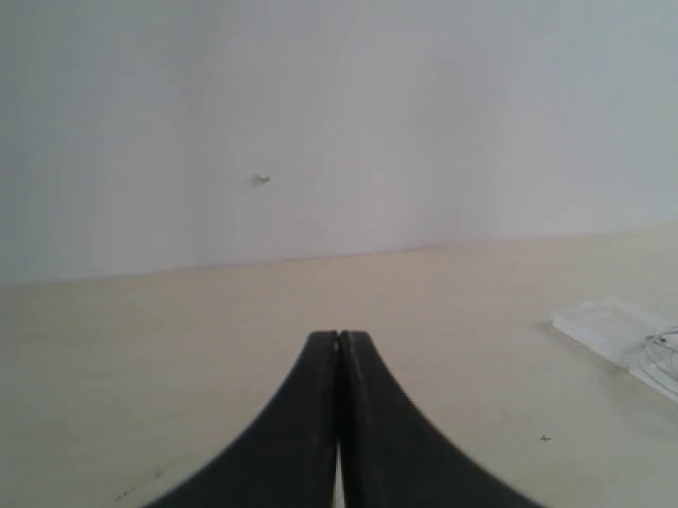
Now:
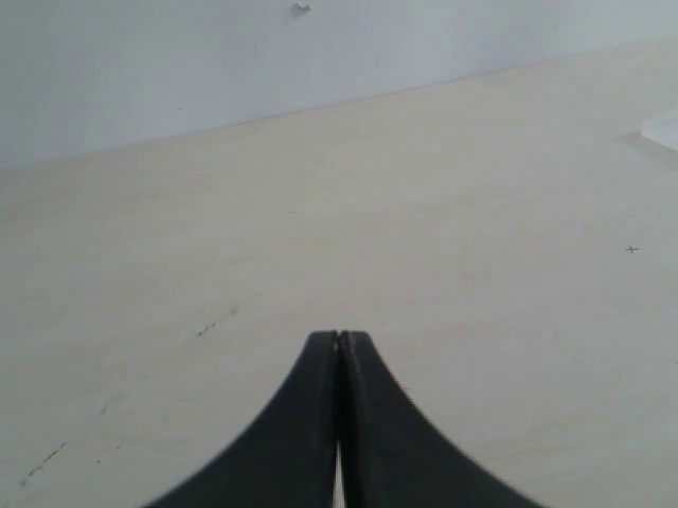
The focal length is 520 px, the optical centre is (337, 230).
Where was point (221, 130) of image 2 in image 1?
[170, 277]
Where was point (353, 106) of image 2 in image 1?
[299, 266]
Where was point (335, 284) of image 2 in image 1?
hidden
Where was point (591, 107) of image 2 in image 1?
[510, 292]
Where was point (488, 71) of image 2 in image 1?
[423, 247]
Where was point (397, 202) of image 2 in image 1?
hidden
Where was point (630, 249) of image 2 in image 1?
[544, 438]
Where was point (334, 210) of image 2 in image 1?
[272, 372]
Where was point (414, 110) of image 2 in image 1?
[355, 277]
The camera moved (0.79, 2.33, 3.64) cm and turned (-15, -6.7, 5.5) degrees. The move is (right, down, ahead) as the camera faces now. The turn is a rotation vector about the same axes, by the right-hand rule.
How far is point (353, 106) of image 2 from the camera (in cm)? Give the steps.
In image 1: (299, 266)
Lens distortion: small
With the camera's turn undone = (299, 266) rotated by (15, 6.7, -5.5) degrees = (357, 129)
Shift in y = 129 - 106 = 23 px
Pixels from centre = 129 - 230 = -101 px
Depth = (focal length × move down - pixels from centre × move ahead) / shift = (520 × 2.33 - (-101) × 3.64) / 23 = (1211.6 - (-367.64)) / 23 = 1579.24 / 23 = 68.7 cm
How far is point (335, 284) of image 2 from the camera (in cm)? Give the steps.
In image 1: hidden, so can't triangulate
Estimated depth ≈ 40.2 cm
